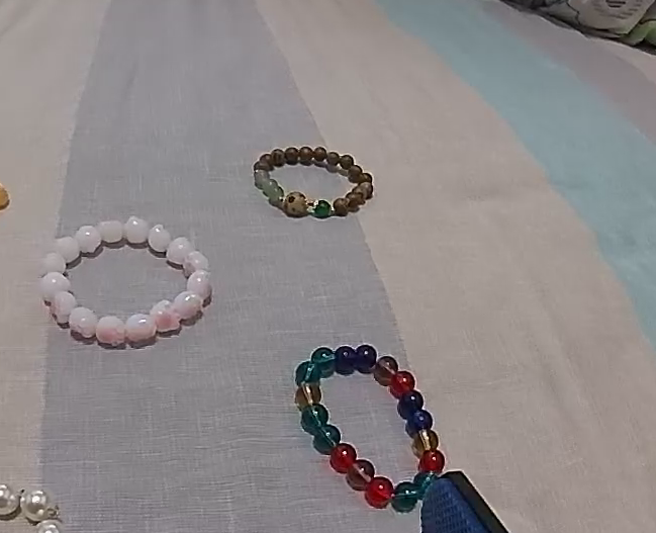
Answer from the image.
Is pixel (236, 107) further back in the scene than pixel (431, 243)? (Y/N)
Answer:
Y
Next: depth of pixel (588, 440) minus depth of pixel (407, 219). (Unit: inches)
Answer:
-3.4
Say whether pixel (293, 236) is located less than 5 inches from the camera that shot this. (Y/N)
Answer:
N
